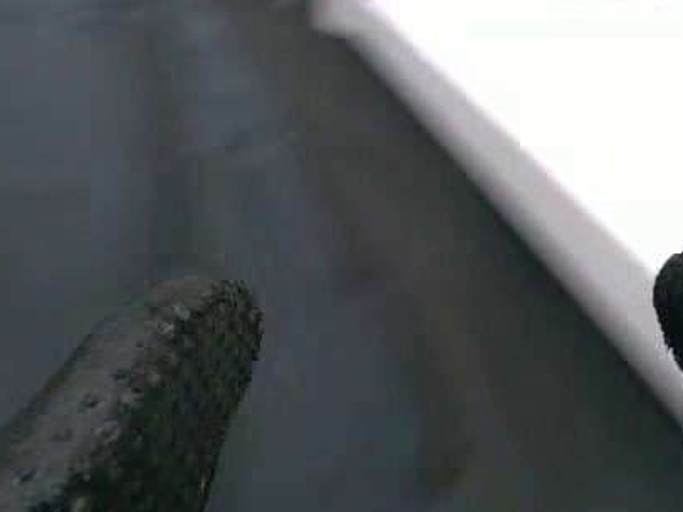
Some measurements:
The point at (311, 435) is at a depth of 21.8 cm.
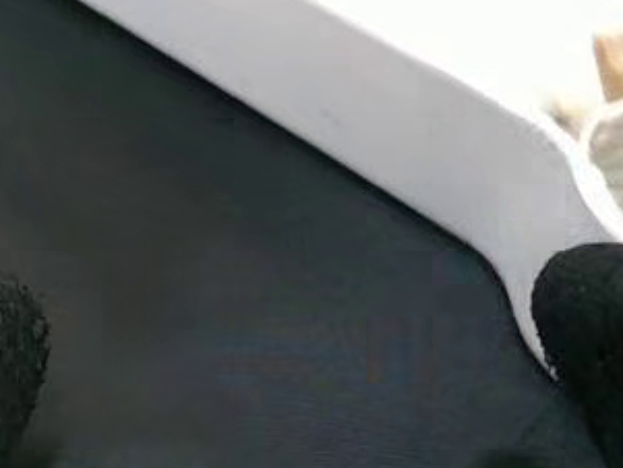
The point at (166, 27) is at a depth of 18.9 cm.
